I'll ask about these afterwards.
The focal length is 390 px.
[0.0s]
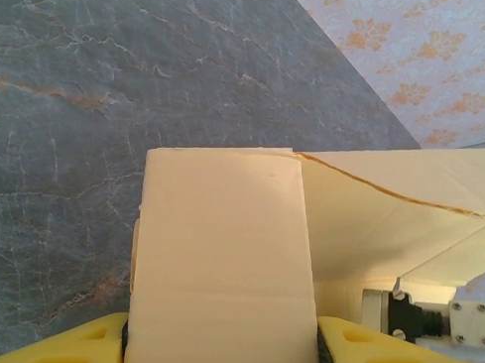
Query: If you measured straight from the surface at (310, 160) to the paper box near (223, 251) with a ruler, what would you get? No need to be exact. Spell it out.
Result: Four centimetres
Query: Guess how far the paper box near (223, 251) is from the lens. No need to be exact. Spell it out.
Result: Nine centimetres
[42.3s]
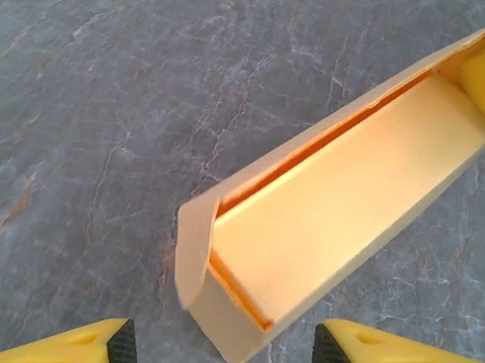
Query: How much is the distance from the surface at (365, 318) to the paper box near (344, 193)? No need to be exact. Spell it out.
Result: Eleven centimetres
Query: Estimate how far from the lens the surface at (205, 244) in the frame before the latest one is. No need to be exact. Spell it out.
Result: Nine centimetres
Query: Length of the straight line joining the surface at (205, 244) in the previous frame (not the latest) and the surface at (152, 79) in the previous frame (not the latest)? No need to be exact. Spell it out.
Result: Nineteen centimetres
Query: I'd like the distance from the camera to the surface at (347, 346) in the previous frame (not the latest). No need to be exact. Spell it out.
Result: Seven centimetres
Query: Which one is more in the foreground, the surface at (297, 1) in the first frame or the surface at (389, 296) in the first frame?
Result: The surface at (389, 296) in the first frame
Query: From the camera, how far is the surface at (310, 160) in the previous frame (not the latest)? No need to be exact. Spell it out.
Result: Eleven centimetres
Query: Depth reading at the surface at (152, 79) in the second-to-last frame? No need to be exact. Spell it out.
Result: Twenty-five centimetres
